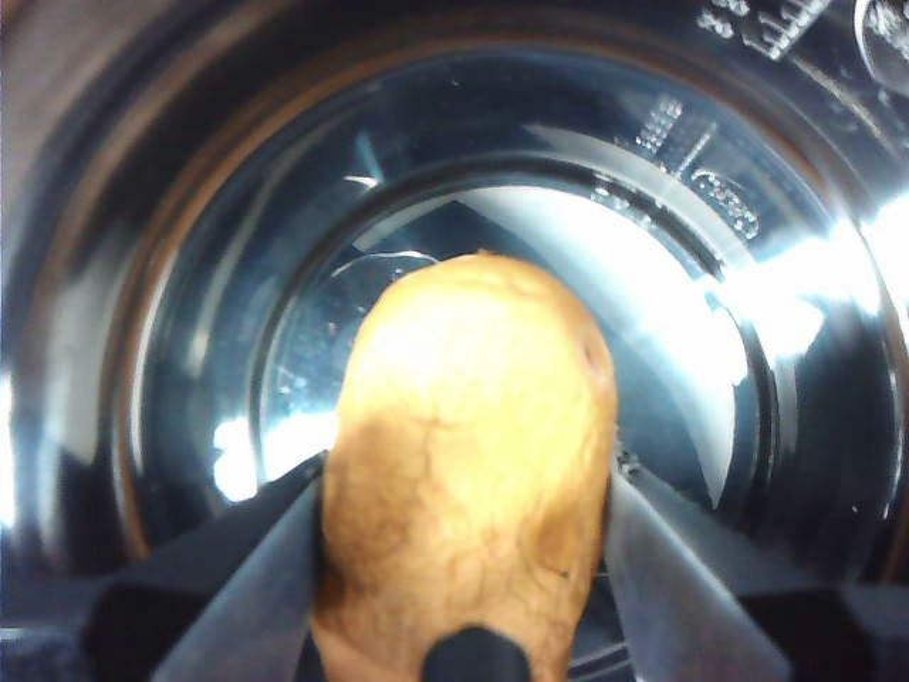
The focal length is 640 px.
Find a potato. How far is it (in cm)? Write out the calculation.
Position in the image: (469, 465)
Endpoints: (455, 631), (485, 253)
Span in the image = √((485 − 455)² + (631 − 253)²) = 379 px
Actual span ≈ 6.8 cm
Distance = focal length × actual span / span in the image = 640 × 6.8 / 379 = 11.5 cm
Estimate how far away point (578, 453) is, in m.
0.112
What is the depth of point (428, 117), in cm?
16.4
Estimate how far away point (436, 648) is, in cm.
10.4
